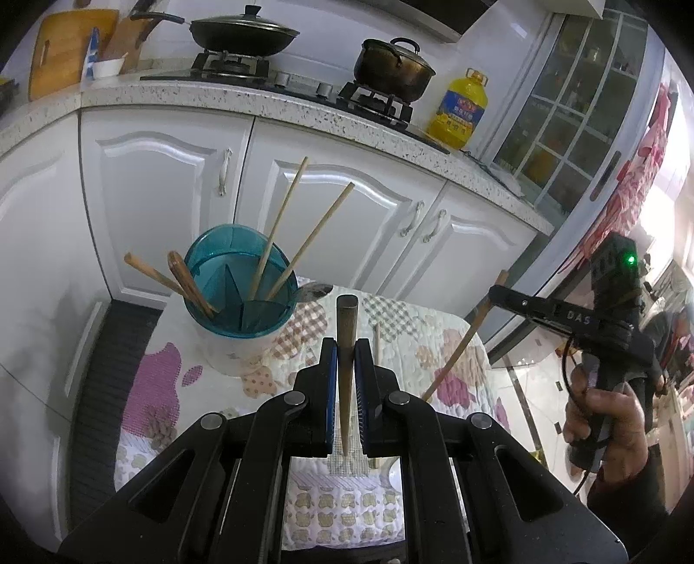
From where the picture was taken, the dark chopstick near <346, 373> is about 12.1 cm away.
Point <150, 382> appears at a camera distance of 24.0 cm.
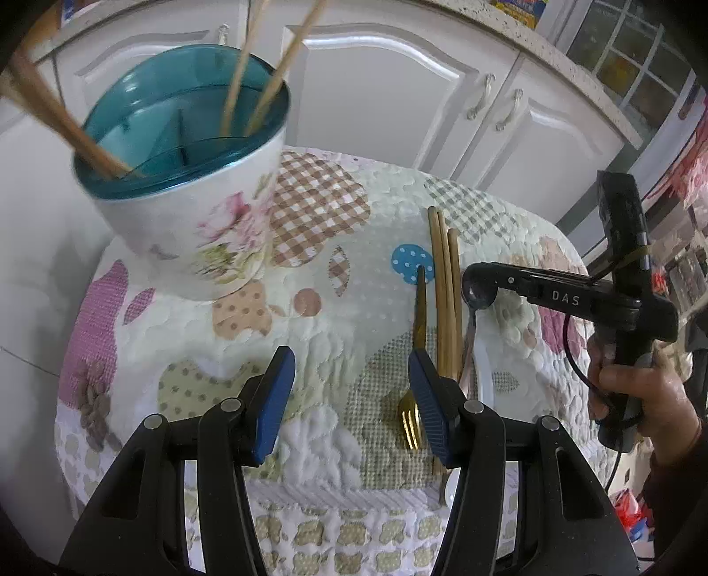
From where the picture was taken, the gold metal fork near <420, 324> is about 19.5 cm away.
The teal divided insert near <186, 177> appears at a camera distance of 8.0 cm.
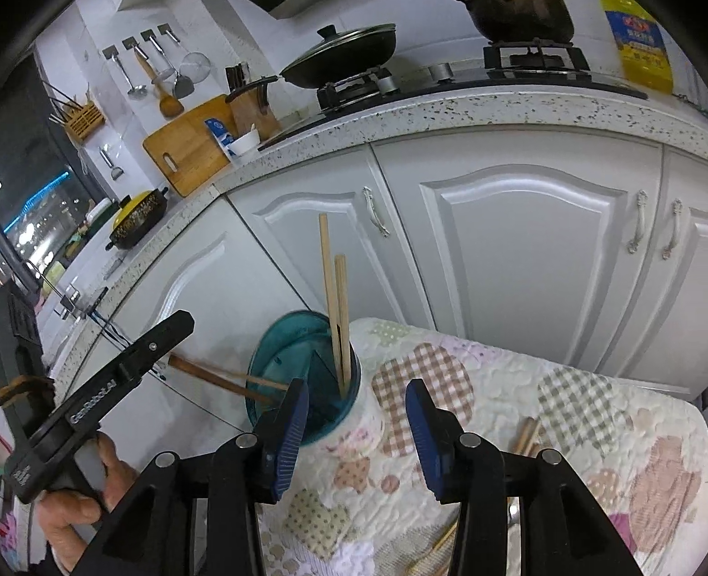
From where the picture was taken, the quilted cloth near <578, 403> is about 20.7 cm away.
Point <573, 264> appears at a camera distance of 35.4 cm.
